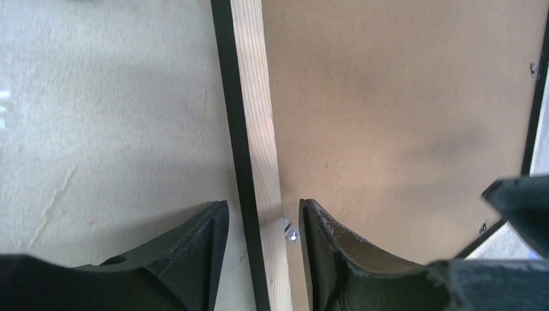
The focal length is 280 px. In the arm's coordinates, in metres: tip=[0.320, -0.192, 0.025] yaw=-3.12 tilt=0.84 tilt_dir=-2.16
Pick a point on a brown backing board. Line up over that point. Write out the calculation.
Brown backing board: at (403, 81)
Where the gripper would land: (254, 199)
Gap right in the image ≈ 0.133 m
Gap up in the image ≈ 0.072 m
Image right, in the arm's axes = (cos(yaw), sin(yaw)) = (cos(-3.12), sin(-3.12)) = (-1.000, -0.022)
Image up, in the arm's axes = (-sin(yaw), cos(yaw)) = (0.022, -1.000)
Move = gap right * image right + gap up * image up = 0.133 * (-1.000, -0.022) + 0.072 * (0.022, -1.000) = (-0.131, -0.075) m
Target = tip + move = (0.320, -0.192) + (-0.131, -0.075) = (0.189, -0.267) m
Length of the move = sqrt((-0.131)^2 + (-0.075)^2) = 0.151 m
Lined up already (within 0.02 m)? 0.151 >= 0.02, so no
